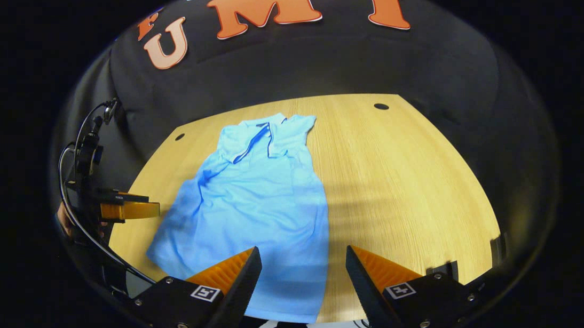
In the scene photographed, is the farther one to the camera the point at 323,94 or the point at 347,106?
the point at 323,94

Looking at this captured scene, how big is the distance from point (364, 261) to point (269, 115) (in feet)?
1.873

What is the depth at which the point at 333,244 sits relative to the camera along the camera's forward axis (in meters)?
0.212

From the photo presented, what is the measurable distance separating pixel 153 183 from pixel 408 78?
102.1 cm

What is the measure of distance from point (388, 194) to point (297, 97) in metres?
0.557

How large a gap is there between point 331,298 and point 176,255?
279 millimetres

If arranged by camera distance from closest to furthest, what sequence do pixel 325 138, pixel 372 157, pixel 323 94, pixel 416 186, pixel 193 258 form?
pixel 193 258 < pixel 416 186 < pixel 372 157 < pixel 325 138 < pixel 323 94

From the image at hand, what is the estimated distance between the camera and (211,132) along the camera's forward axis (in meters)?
0.588

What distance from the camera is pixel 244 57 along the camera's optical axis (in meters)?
0.489

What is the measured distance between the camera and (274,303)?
15.2cm

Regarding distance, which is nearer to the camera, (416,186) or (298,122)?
(416,186)

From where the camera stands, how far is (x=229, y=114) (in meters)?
0.687

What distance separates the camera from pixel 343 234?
0.723ft

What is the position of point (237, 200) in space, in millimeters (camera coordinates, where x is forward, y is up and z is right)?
(299, -76, -102)

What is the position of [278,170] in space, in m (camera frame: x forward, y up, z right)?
(0.345, -0.014, -0.026)

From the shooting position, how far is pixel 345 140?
0.388 meters

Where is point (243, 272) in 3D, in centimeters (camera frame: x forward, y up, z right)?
(9.2, -8.4, -3.5)

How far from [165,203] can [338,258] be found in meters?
0.425

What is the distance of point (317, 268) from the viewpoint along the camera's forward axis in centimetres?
18.6

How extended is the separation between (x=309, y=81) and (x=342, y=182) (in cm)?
48.5

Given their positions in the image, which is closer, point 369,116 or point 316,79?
point 369,116

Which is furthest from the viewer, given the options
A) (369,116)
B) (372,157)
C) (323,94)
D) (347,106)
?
(323,94)

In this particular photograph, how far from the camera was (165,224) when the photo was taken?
0.279 metres
